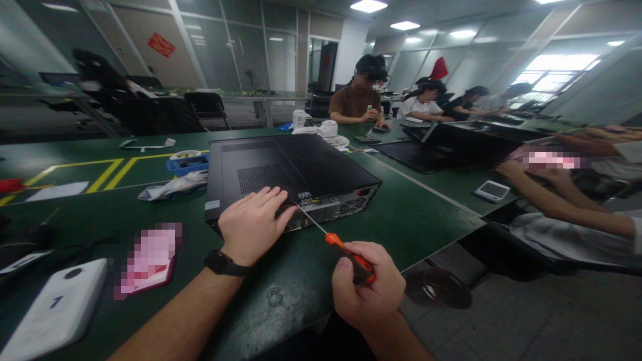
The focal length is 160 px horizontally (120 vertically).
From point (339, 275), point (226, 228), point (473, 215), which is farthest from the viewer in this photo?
point (473, 215)

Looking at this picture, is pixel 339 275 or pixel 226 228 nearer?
pixel 339 275

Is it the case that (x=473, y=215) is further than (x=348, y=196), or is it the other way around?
(x=473, y=215)

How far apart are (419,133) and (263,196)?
48.55 inches

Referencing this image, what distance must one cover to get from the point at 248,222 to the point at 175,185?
422mm

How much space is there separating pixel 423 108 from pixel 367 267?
2.342 m

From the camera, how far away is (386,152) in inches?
33.91

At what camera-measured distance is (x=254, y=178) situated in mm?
349

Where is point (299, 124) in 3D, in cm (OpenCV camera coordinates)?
(-9.6, -49.5, 104.7)

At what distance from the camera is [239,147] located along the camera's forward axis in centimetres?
47.9

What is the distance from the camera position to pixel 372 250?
0.591 ft

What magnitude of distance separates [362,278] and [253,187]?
261mm

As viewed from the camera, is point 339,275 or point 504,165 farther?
point 504,165

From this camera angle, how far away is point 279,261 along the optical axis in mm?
338

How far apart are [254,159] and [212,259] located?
0.300 m

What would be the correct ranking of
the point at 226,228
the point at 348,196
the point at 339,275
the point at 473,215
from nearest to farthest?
the point at 339,275, the point at 226,228, the point at 348,196, the point at 473,215

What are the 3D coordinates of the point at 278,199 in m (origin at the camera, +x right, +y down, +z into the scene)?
(-0.060, 0.042, 0.272)

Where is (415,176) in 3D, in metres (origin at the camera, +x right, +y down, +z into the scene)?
(0.428, -0.027, 0.670)

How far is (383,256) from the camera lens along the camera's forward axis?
173 mm

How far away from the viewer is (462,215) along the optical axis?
0.487m

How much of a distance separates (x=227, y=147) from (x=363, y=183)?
41.2 cm

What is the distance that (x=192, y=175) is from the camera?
52.7cm

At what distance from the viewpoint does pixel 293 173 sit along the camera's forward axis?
374 millimetres
